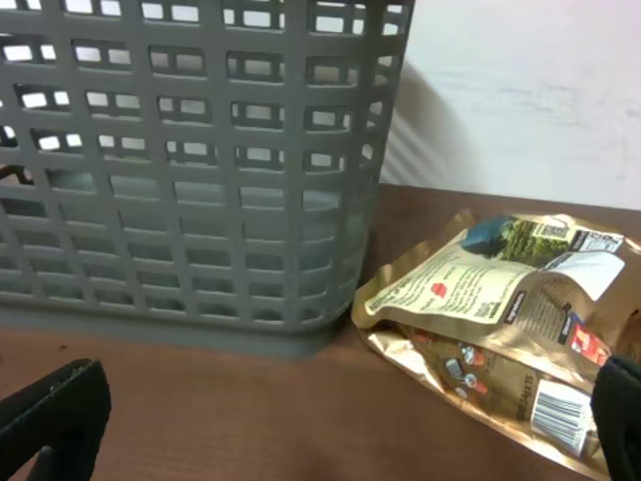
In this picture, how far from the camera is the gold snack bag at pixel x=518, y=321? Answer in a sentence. Relative to the camera, the gold snack bag at pixel x=518, y=321 sits at a depth of 25.5 centimeters.
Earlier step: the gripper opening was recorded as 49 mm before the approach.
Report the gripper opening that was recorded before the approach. 49 mm
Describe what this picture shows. A gray plastic basket with rectangular holes stands beside a crumpled gold packet with printed labels and a barcode, with black gripper tips at the lower edges.
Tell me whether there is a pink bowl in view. No, there isn't.
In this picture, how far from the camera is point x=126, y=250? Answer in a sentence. Point x=126, y=250 lies at roughly 26.7 centimeters from the camera.
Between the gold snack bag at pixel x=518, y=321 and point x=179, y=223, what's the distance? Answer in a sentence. The gold snack bag at pixel x=518, y=321 and point x=179, y=223 are 20.9 centimeters apart.
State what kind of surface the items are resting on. They are resting on a brown surface in front of a white wall.
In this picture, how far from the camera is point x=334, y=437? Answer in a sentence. The distance from the camera to point x=334, y=437 comes out to 27.6 centimeters.
